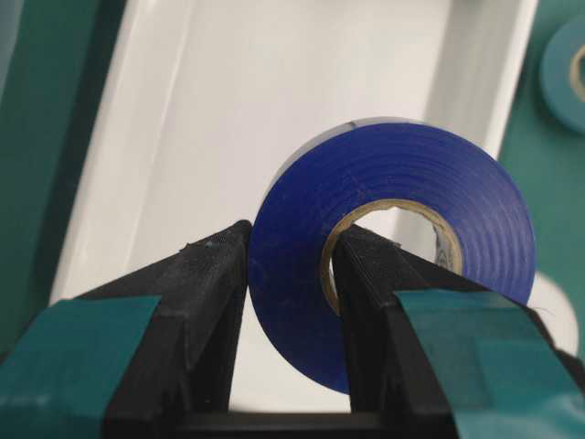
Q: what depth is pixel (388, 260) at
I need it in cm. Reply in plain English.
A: From the lens, pixel (388, 260) is about 12.3 centimetres away.
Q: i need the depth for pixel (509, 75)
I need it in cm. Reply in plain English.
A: Measured from the camera, pixel (509, 75) is 32.4 centimetres away.
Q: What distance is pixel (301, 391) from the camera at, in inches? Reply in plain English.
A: Pixel (301, 391) has a depth from the camera of 13.7 inches.
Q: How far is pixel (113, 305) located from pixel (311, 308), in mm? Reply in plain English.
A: Straight-line distance, pixel (113, 305) to pixel (311, 308): 61 millimetres.
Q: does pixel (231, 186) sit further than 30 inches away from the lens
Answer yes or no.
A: No
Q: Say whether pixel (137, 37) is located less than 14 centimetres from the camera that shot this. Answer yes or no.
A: No
